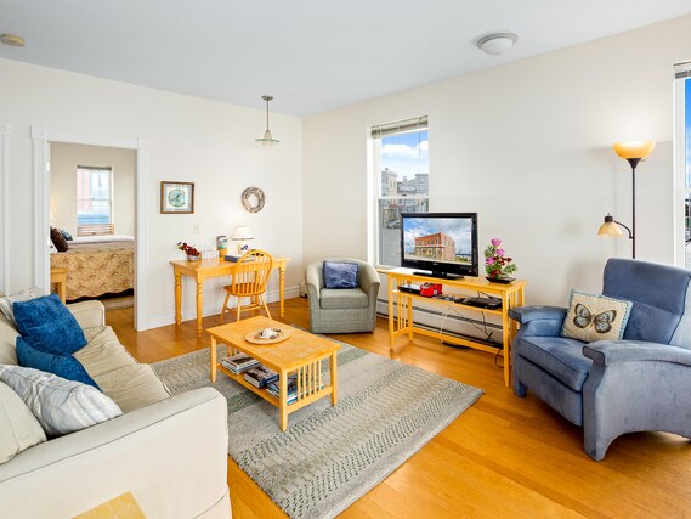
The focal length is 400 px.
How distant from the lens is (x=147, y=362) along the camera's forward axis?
3.48 m

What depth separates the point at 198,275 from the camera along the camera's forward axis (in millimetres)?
4166

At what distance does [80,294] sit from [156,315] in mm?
1493

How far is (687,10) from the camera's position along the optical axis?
2.64m

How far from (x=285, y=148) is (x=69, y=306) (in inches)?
134

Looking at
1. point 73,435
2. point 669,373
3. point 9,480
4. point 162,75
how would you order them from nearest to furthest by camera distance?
point 9,480, point 73,435, point 669,373, point 162,75

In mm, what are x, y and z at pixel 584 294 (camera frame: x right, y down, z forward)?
(1613, 237, 2679)

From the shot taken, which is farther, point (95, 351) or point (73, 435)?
point (95, 351)

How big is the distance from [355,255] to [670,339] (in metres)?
3.35

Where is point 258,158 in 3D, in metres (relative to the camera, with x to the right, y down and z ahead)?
(-1.15, -1.33, 5.30)

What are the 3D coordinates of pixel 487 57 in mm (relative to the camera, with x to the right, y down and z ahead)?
(1231, -1744, 3452)

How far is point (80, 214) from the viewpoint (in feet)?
25.2

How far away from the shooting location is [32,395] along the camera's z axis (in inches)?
52.4

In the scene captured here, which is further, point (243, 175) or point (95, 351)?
point (243, 175)

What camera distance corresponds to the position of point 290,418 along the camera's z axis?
2528mm

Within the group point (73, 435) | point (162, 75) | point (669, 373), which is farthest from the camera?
point (162, 75)

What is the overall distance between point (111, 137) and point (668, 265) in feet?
16.1

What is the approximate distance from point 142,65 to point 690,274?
175 inches

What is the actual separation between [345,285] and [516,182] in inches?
78.2

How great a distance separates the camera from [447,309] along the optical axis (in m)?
4.15

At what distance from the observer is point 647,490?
1.86m

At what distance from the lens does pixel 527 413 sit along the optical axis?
2562mm
